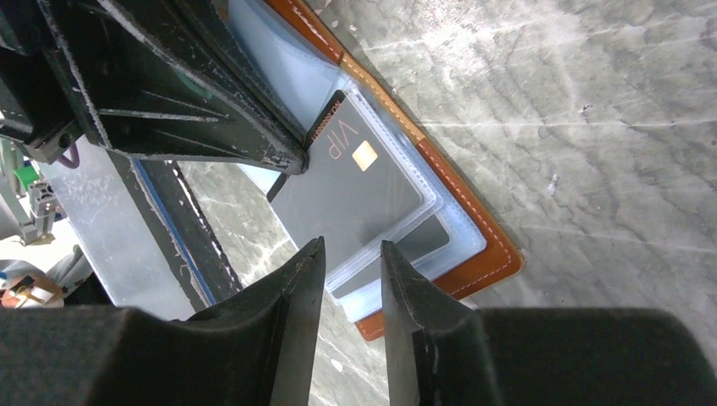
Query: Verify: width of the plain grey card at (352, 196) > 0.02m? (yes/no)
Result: yes
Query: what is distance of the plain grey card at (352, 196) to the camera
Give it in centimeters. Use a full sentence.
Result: From the viewpoint of this photo, the plain grey card at (352, 196) is 15.9cm away.
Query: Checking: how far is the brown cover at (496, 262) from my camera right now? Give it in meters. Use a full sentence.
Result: The brown cover at (496, 262) sits 0.133m from the camera.
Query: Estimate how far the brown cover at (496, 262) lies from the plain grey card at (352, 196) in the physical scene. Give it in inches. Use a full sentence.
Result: The distance from the plain grey card at (352, 196) to the brown cover at (496, 262) is 2.5in.
